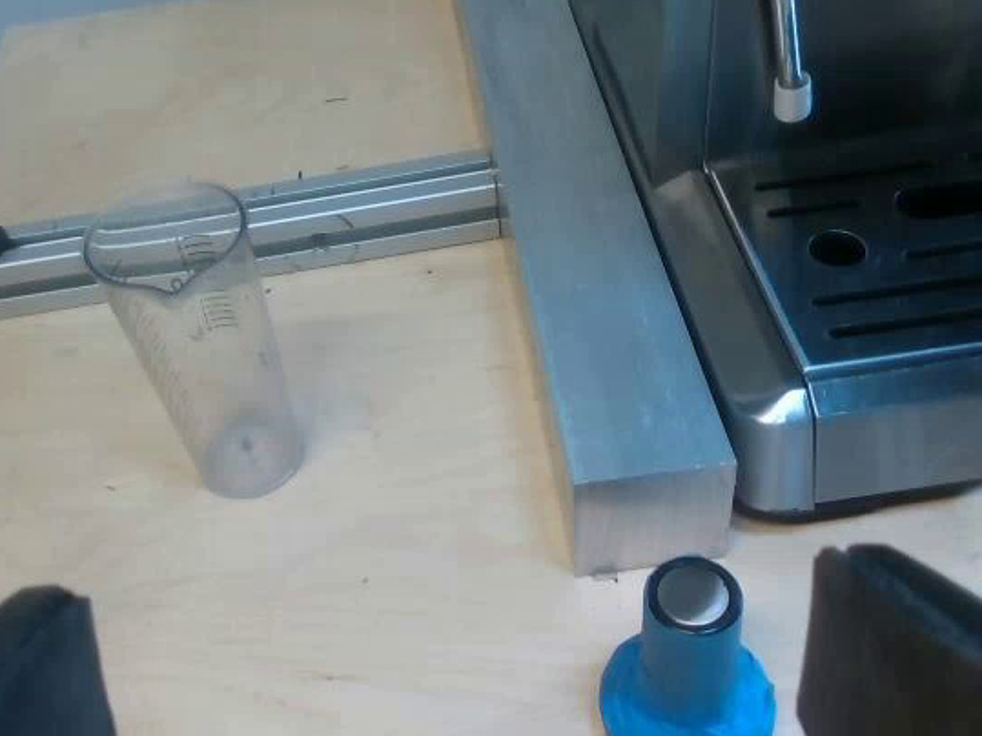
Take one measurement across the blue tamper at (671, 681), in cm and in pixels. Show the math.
Physical size ≈ 4.7 cm
Endpoints: (600, 705), (754, 654)
Size in pixels = √((754 - 600)² + (705 - 654)²) = 162 px
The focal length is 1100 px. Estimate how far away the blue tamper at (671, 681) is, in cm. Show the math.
Depth = focal length × physical size / size in pixels = 1100 × 4.7 / 162 = 31.9 cm
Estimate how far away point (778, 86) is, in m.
0.401
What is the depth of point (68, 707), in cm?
11.0
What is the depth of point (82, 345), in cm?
48.3
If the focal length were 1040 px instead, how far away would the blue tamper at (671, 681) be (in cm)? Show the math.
Depth = focal length × physical size / size in pixels = 1040 × 4.7 / 162 = 30.2 cm
